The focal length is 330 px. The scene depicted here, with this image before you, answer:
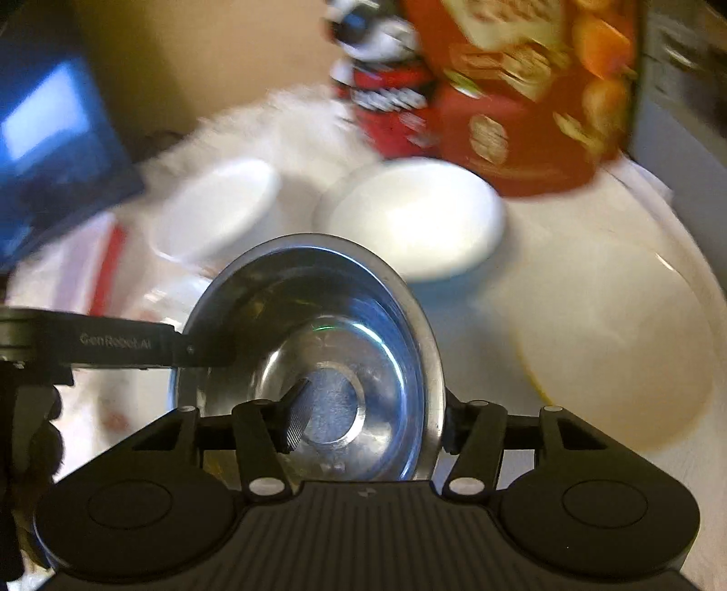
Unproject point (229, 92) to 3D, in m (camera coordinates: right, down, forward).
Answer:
(-0.194, -0.297, 0.380)

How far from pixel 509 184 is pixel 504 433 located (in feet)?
1.004

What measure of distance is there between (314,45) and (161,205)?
12.03 inches

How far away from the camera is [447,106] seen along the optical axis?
270mm

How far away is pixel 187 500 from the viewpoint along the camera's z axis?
4.5 cm

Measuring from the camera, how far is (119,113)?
0.386m

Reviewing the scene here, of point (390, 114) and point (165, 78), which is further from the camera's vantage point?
point (165, 78)

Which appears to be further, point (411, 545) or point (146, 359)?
point (146, 359)

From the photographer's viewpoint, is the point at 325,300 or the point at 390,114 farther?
the point at 390,114

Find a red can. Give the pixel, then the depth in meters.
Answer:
(385, 104), 0.279 meters

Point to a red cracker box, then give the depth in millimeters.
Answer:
(531, 91), 226 millimeters

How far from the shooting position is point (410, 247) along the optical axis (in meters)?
0.301

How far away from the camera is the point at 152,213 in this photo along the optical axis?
403mm

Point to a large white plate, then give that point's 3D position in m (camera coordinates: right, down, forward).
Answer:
(614,337), at (0.209, 0.029, 0.230)

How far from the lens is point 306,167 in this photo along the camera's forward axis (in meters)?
0.402

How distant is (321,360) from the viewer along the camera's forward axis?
16.4cm

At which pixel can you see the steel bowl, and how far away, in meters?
(318,354), 0.166 meters

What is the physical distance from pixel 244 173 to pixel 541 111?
323 millimetres

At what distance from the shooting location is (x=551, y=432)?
7.1 cm

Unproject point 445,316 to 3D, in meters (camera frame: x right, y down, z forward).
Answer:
(0.065, 0.011, 0.278)

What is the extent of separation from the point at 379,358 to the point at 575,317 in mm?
200
